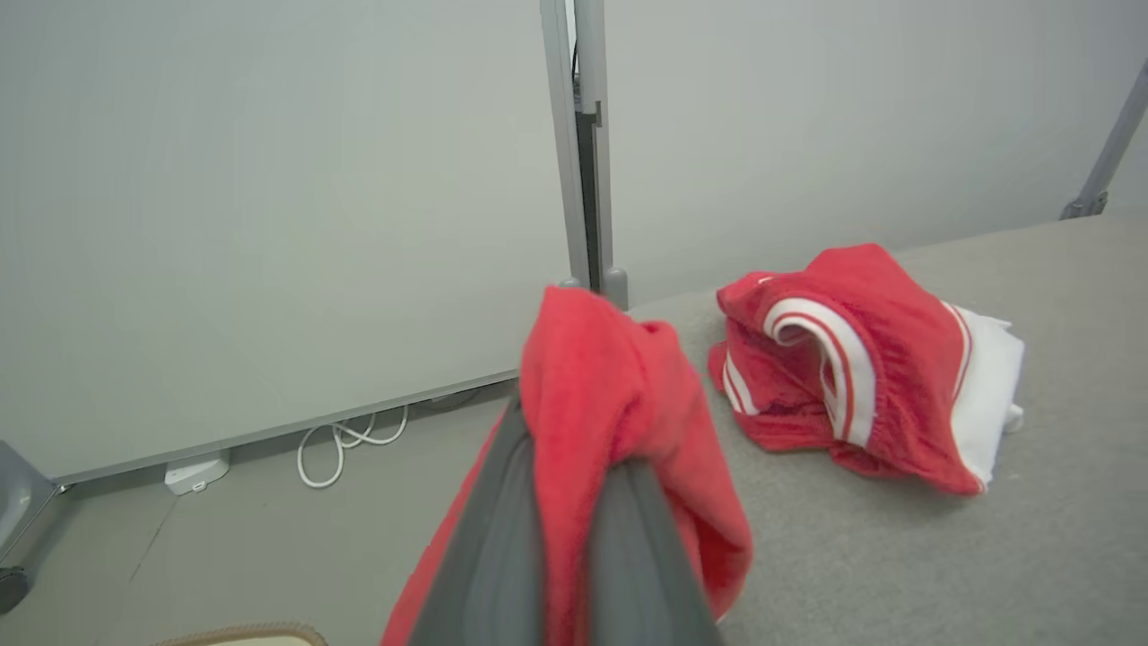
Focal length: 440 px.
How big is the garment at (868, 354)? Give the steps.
Real span ≈ 12.1 cm
Endpoints: (841, 464), (892, 259)
Apparent span = √((892 - 841)² + (464 - 259)²) = 211 px
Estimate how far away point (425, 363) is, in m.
0.753
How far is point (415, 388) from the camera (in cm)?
77.6
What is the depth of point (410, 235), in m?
0.626
